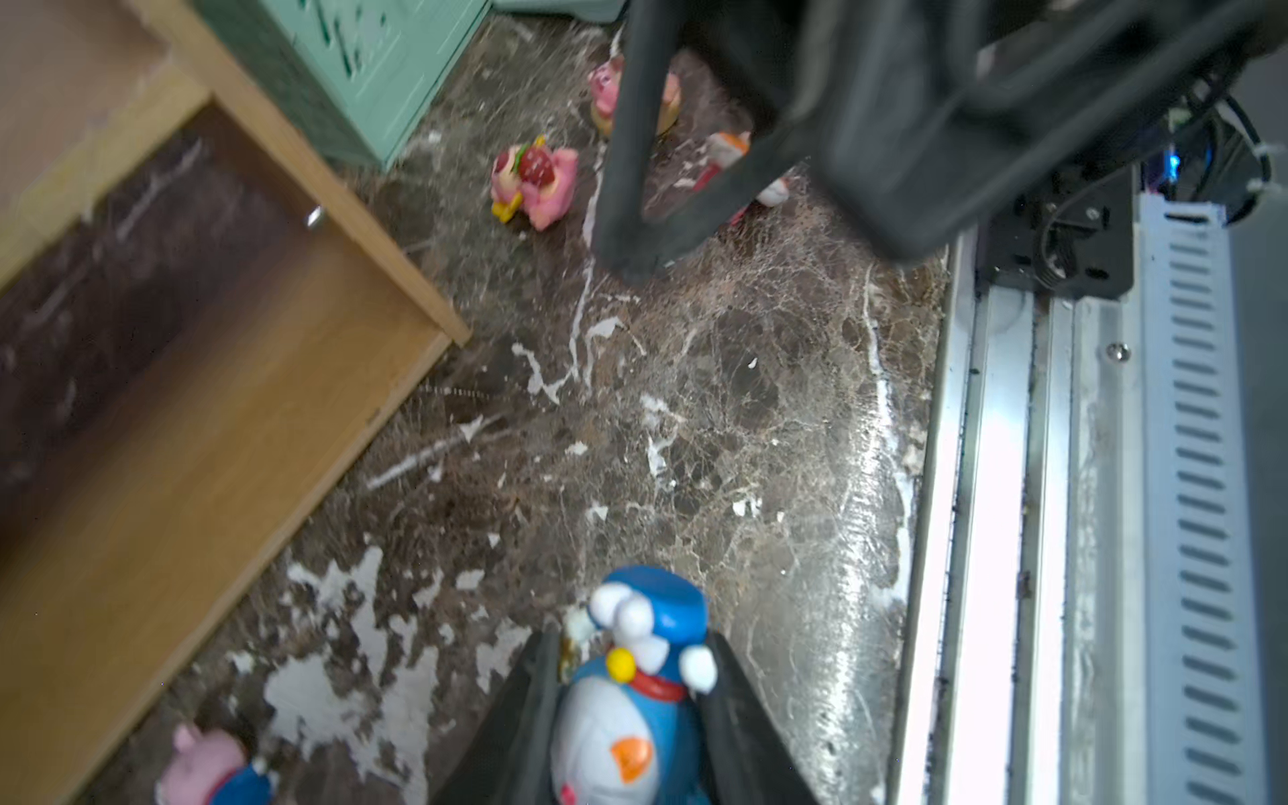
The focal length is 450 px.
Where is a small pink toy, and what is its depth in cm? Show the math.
Location: (534, 174)
Opposite edges: (492, 172), (574, 191)
Span in pixels = sqrt((574 - 492)^2 + (191 - 172)^2) = 84 px
True span: about 5.1 cm
Distance = focal length * true span / span in pixels = 450 * 5.1 / 84 = 27.3 cm
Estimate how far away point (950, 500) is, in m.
0.225
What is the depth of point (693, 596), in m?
0.082
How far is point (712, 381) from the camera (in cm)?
25.8
